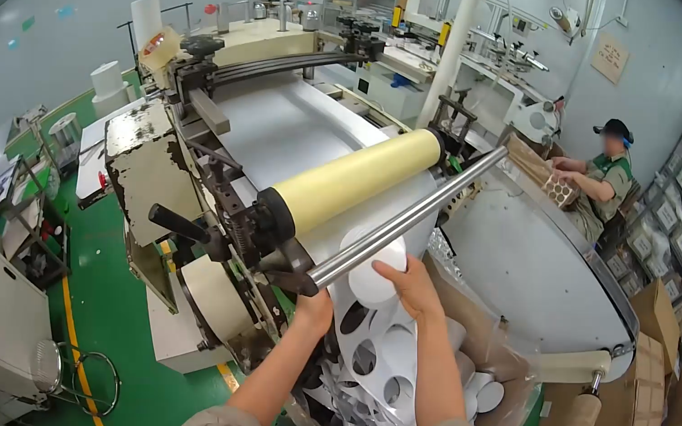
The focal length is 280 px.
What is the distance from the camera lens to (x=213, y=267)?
1.331 feet

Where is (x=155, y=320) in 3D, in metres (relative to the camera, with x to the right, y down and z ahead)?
(-0.778, 0.439, 0.916)

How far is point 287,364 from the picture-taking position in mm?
336

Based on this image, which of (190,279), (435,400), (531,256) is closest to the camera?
(435,400)

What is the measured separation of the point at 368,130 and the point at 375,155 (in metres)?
0.20

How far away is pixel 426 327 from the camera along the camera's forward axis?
365 millimetres

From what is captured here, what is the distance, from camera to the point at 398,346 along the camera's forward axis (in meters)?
0.64

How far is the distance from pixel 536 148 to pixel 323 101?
1599 millimetres

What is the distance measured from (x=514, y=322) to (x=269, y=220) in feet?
2.65

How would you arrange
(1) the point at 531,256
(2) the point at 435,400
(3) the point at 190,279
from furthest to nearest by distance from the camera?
(1) the point at 531,256
(3) the point at 190,279
(2) the point at 435,400

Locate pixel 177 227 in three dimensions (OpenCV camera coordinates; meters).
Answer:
(-0.202, 0.015, 0.304)

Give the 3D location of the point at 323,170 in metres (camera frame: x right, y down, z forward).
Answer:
(-0.028, -0.067, 0.439)

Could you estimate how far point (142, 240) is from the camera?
513mm

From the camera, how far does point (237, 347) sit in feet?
1.80

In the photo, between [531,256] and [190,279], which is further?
[531,256]

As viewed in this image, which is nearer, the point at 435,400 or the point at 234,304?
the point at 435,400

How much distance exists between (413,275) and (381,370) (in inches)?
12.30

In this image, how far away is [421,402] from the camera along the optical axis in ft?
1.05

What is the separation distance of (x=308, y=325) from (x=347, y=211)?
192 mm

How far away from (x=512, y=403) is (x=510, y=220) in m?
0.54

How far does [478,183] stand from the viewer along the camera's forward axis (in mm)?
717

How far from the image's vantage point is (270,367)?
324 millimetres

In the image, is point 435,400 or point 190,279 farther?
point 190,279
